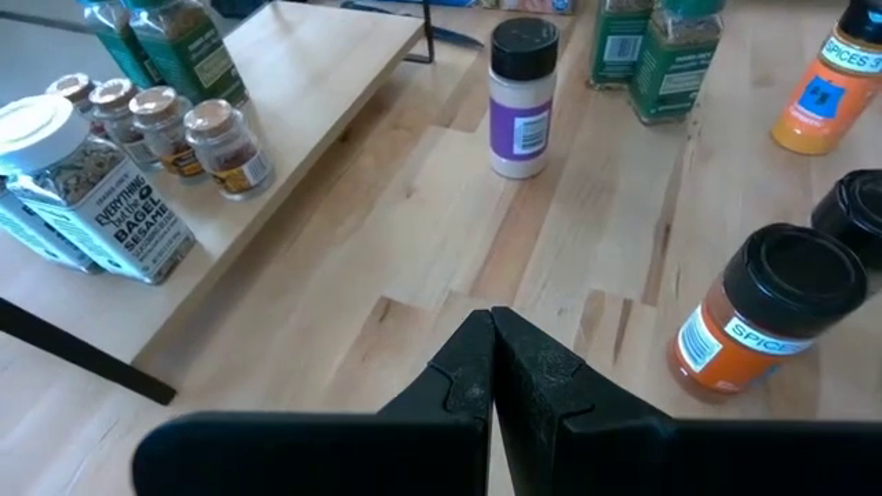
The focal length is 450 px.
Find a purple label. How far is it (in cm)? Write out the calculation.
Position in the image: (518, 124)
Edge pixels: (491, 129), (549, 130)
Size in pixels = √((549 - 491)² + (130 - 129)²) = 58 px
Actual size ≈ 4.4 cm
Distance from the camera = focal length × actual size / size in pixels = 450 × 4.4 / 58 = 34.1 cm
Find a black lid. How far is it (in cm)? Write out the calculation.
Position in the image: (525, 35)
Edge pixels: (493, 47), (556, 51)
Size in pixels = √((556 - 493)² + (51 - 47)²) = 63 px
Actual size ≈ 4.1 cm
Distance from the camera = focal length × actual size / size in pixels = 450 × 4.1 / 63 = 29.3 cm
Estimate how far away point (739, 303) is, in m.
0.190
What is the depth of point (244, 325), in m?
0.307
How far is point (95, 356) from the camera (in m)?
0.225
